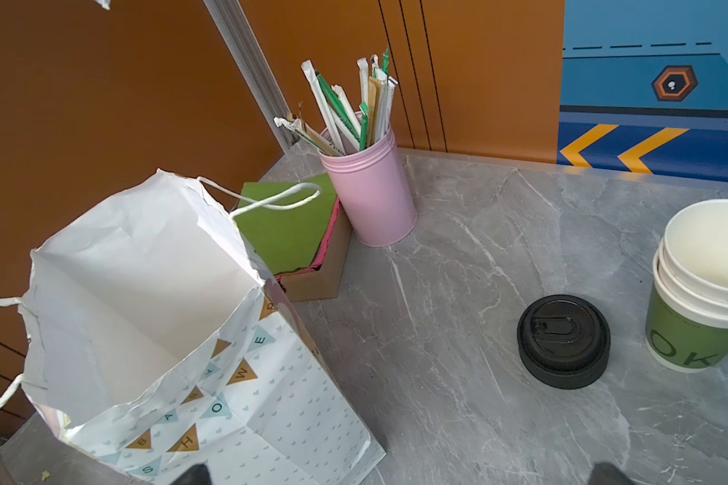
Question: fingertips short of the black lid after moving the gripper 20 cm forward?
A) Yes B) No
Answer: A

Question: With respect to the picture, does the pink cup head down or up to reach the black lid?
A) down B) up
Answer: A

Question: The camera is staying still. Which way should the black lid move so it's centred from side to side in the photo?
A) right B) left
Answer: B

Question: is the black lid left or right of the pink cup in this picture?
A) right B) left
Answer: A

Question: The pink cup doesn't move. Which direction in the frame, up or down, does the bag at pixel 174,374 have to travel to reach it?
A) up B) down
Answer: A

Question: Across the image, toward the pink cup, which way does the bag at pixel 174,374 need to go? Left or right?
A) right B) left
Answer: A

